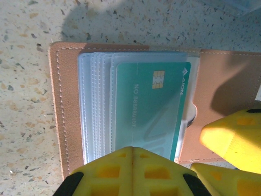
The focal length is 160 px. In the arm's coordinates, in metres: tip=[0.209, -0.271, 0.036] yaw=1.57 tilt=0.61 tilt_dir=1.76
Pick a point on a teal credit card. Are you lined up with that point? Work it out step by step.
Teal credit card: pixel (151, 110)
Where the gripper would land if it went straight down: (124, 147)
Offset right in the picture ~ 0.019 m
Offset up in the picture ~ 0.022 m
Picture right, in the arm's axes = (cos(yaw), sin(yaw)) = (cos(1.57), sin(1.57)) = (0.001, 1.000)
Picture up, in the arm's axes = (-sin(yaw), cos(yaw)) = (-1.000, 0.001)
Move = offset right * picture right + offset up * picture up = 0.019 * (0.001, 1.000) + 0.022 * (-1.000, 0.001) = (-0.022, 0.019) m
New position = tip + move = (0.209, -0.271) + (-0.022, 0.019) = (0.187, -0.252) m
Distance to move = sqrt((-0.022)**2 + 0.019**2) = 0.029 m
Lined up (within 0.02 m)? 0.029 >= 0.02, so no
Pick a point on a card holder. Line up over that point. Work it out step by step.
Card holder: pixel (65, 114)
Where the gripper would land if it went straight down: (124, 147)
Offset right in the picture ~ -0.029 m
Offset up in the picture ~ 0.027 m
Picture right, in the arm's axes = (cos(yaw), sin(yaw)) = (cos(1.57), sin(1.57)) = (0.001, 1.000)
Picture up, in the arm's axes = (-sin(yaw), cos(yaw)) = (-1.000, 0.001)
Move = offset right * picture right + offset up * picture up = -0.029 * (0.001, 1.000) + 0.027 * (-1.000, 0.001) = (-0.027, -0.029) m
New position = tip + move = (0.209, -0.271) + (-0.027, -0.029) = (0.182, -0.300) m
Distance to move = sqrt((-0.027)**2 + (-0.029)**2) = 0.040 m
Lined up before the move (within 0.02 m)? 0.040 >= 0.02, so no
